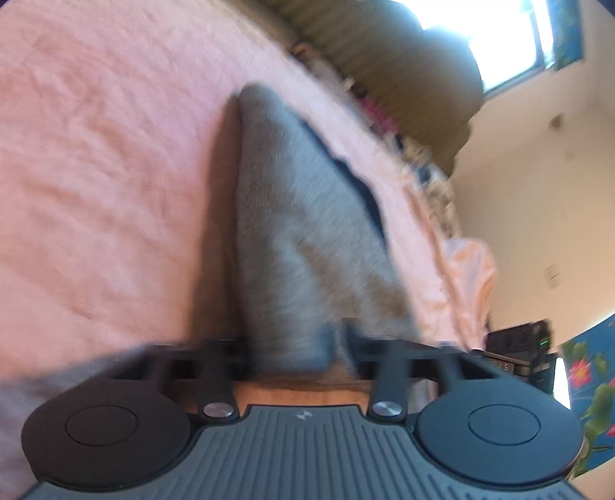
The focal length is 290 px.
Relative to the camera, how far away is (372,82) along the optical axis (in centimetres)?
127.3

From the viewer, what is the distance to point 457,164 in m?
2.01

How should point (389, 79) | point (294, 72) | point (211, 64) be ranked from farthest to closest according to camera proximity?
point (389, 79) → point (294, 72) → point (211, 64)

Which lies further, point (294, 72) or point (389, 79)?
point (389, 79)

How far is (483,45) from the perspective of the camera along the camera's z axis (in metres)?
1.08

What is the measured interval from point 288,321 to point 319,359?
2.0 cm

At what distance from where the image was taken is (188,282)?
0.419 ft

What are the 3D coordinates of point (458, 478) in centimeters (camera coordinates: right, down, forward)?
(2.9, 4.1, 3.6)

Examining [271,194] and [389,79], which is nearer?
[271,194]

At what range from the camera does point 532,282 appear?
5.501ft

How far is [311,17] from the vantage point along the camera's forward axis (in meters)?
0.92

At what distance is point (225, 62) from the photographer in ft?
0.85

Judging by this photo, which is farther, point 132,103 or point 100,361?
point 132,103

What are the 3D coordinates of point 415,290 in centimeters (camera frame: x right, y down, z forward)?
(16.6, 4.9, 40.3)

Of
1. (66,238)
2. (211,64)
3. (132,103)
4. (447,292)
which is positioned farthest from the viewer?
(447,292)

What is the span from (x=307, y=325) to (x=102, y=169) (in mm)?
121

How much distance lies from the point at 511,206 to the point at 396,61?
150.3 cm

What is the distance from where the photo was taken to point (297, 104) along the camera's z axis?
0.37 m

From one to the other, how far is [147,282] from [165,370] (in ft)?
0.16

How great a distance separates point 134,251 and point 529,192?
256.6 centimetres

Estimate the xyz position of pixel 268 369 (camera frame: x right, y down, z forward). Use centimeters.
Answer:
(-1.4, 4.4, 10.8)

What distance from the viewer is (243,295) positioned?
0.421 feet

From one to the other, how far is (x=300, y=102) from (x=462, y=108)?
5.414ft
